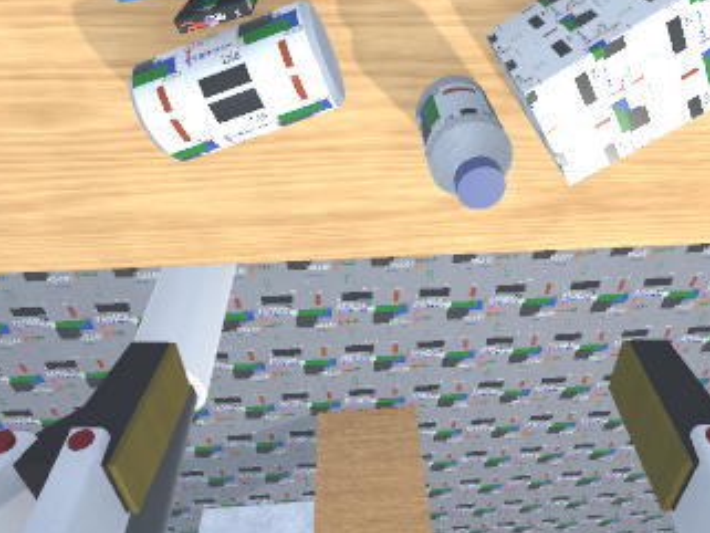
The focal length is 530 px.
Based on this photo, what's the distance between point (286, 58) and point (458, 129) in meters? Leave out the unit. 0.11
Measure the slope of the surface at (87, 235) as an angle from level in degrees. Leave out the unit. 0
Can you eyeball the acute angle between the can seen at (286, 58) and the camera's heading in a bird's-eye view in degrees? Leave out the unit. 71
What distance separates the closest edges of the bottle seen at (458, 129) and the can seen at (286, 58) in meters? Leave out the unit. 0.06
